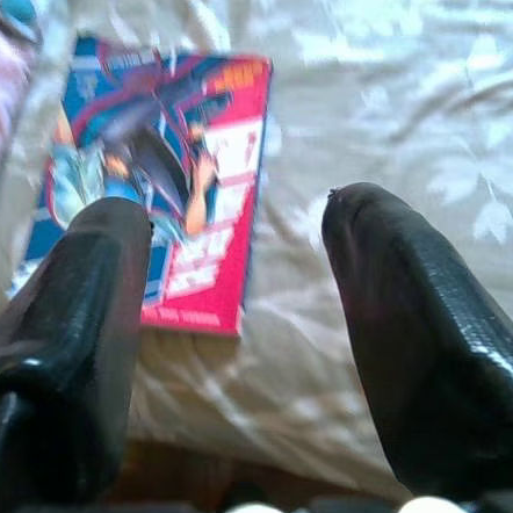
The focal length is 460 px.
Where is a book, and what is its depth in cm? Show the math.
Position in the image: (160, 127)
Edges: (45, 171), (256, 197)
Span in the image = √((256 − 45)² + (197 − 171)²) = 213 px
Actual span ≈ 15.1 cm
Depth = focal length × actual span ÷ span in the image = 460 × 15.1 ÷ 213 = 32.6 cm
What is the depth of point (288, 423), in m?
0.30
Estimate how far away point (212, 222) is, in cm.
31.5
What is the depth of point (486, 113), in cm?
33.4
